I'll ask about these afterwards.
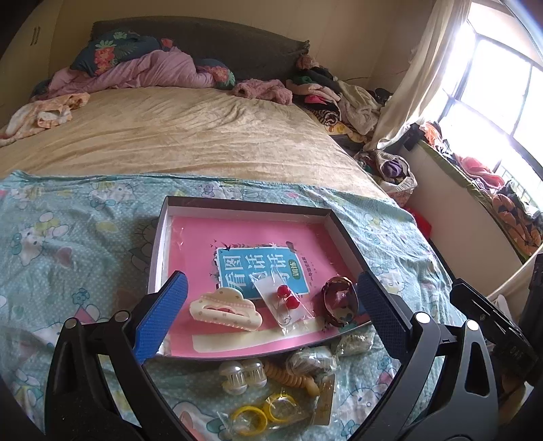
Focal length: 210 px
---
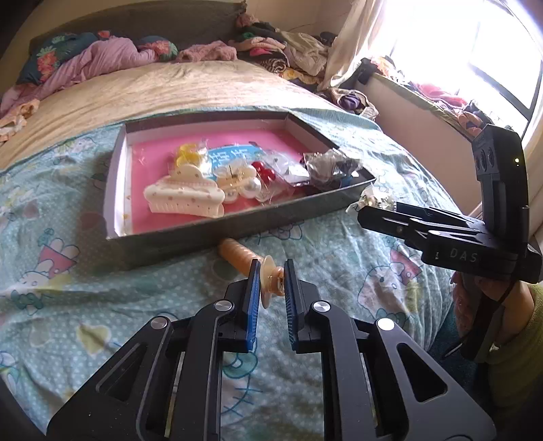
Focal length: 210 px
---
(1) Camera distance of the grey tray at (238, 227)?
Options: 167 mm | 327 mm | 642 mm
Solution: 167 mm
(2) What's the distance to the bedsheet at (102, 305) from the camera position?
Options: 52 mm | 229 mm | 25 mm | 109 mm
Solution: 109 mm
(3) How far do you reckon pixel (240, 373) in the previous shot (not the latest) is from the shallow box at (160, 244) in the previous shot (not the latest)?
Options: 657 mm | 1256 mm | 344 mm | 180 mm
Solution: 180 mm
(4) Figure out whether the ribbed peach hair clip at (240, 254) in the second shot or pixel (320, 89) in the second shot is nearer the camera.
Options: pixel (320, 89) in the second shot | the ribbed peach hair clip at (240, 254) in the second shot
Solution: the ribbed peach hair clip at (240, 254) in the second shot
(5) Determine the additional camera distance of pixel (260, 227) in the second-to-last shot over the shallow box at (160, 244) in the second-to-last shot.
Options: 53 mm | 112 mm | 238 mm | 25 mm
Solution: 112 mm
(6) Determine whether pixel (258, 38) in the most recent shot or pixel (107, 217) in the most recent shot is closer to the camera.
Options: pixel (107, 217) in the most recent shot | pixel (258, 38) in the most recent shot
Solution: pixel (107, 217) in the most recent shot
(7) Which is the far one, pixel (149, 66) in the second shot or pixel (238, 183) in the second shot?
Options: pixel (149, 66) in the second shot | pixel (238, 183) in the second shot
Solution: pixel (149, 66) in the second shot
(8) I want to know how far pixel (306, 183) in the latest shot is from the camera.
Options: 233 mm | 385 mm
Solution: 233 mm
